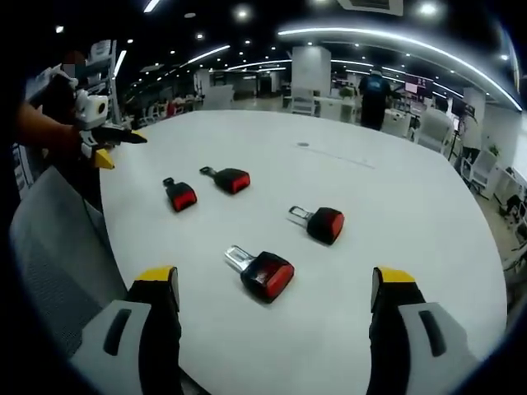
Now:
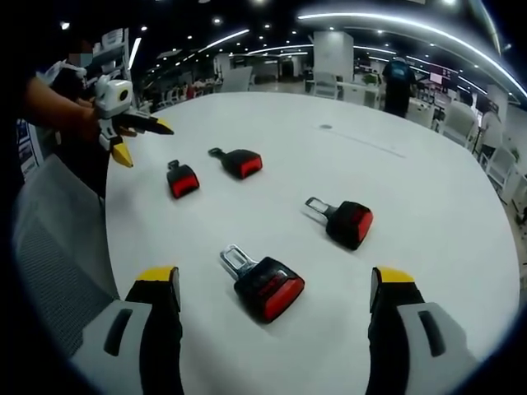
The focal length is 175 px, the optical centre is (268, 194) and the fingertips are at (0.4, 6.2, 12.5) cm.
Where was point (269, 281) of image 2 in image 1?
[267, 269]
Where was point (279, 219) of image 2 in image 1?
[268, 224]
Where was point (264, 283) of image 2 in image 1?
[263, 271]
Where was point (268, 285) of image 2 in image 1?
[266, 272]
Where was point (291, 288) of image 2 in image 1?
[285, 273]
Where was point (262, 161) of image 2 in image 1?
[250, 178]
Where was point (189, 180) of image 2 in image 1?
[188, 196]
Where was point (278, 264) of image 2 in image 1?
[274, 256]
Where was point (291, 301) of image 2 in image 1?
[286, 283]
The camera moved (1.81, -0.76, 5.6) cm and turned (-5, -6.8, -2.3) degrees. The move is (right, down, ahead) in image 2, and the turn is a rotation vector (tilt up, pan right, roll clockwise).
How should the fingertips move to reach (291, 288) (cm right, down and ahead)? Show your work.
Match in image 1: (285, 273)
Lens distortion: too large to triangulate
Estimated depth ≈ 13.1 cm
Right of the camera ≈ 1.9 cm
Down from the camera ≈ 7.9 cm
Offset = (right, down, depth) − fingertips = (1.9, 7.9, 13.1) − (0.4, 6.2, 12.5) = (1.5, 1.7, 0.6) cm
Between the fingers? maybe
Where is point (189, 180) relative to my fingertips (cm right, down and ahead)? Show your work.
Match in image 1: (188, 196)
Lens distortion: small
With the camera's turn undone = (188, 196) rotated by (5, 6.8, 2.3) degrees = (212, 178)
Disparity in x = 212 − 189 = 23 px
Pixels from centre = 212 − 268 = -56 px
Depth = (focal length × move right − pixels from centre × move ahead) / disparity = (175 × 1.81 − (-56) × 5.6) / 23 = (316.75 − (-313.6)) / 23 = 630.35 / 23 = 27.4 cm
Right of the camera ≈ -13.3 cm
Down from the camera ≈ -2.4 cm
Offset = (right, down, depth) − fingertips = (-13.3, -2.4, 27.4) − (0.4, 6.2, 12.5) = (-13.7, -8.6, 14.9) cm
Between the fingers? no
